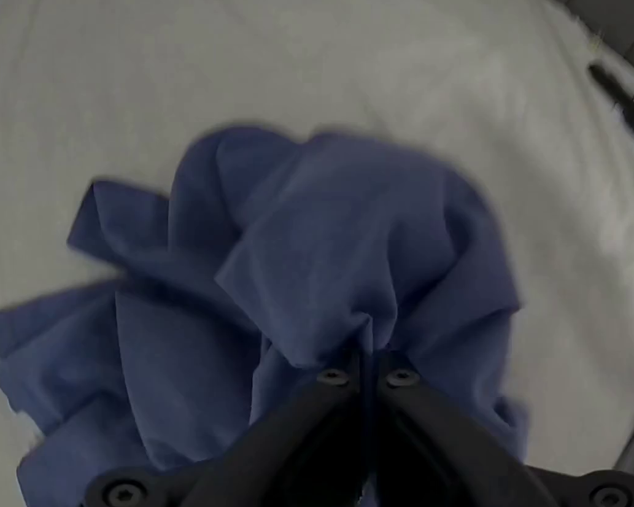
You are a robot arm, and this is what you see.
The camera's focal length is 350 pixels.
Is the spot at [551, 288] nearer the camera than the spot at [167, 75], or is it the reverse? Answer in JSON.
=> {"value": "spot at [551, 288]"}
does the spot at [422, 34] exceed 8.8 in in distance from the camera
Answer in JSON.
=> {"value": true}
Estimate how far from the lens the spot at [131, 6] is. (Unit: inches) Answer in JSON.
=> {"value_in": 12.9}
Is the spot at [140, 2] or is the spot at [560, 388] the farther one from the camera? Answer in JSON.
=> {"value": "spot at [140, 2]"}
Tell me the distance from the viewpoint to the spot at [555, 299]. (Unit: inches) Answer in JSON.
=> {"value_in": 9.2}
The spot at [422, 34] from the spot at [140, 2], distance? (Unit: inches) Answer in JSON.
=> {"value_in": 14.5}
